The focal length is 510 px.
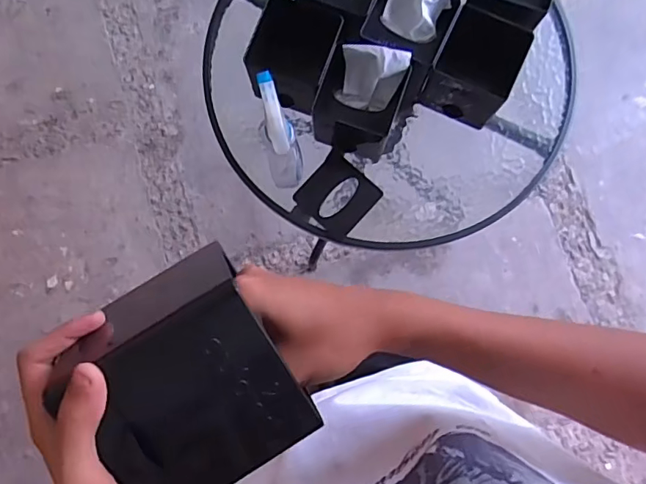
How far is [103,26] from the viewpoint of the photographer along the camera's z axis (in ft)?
5.172

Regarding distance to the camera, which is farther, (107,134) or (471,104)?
(107,134)

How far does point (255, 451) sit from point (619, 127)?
1.627m

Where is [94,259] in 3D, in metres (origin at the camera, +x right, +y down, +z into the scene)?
(-0.661, 0.052, 1.484)

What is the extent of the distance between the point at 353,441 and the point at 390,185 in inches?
18.15

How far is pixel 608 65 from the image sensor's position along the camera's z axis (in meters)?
1.612

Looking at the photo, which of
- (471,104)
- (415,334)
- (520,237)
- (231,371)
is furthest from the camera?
(520,237)

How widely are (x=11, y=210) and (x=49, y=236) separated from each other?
14.1 centimetres

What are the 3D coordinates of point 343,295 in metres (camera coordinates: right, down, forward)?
(0.013, 0.034, 0.325)

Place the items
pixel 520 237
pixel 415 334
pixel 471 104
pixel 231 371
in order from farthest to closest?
pixel 520 237 > pixel 471 104 > pixel 415 334 > pixel 231 371

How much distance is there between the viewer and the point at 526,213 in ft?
4.900

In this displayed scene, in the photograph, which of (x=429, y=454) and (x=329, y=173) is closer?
(x=429, y=454)

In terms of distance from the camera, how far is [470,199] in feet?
2.644

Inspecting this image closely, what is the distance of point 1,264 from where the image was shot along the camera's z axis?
1479 millimetres

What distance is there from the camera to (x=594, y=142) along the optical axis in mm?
1531

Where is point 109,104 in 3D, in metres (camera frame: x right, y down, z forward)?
(-0.646, -0.416, 1.550)

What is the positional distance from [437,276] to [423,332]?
3.856 ft

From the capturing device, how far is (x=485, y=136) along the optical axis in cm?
80.3

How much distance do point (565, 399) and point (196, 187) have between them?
1.314 meters

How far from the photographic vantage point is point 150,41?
1.579 meters

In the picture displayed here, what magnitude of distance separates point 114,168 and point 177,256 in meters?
0.321

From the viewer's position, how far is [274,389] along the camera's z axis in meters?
0.293

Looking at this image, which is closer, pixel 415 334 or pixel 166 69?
pixel 415 334
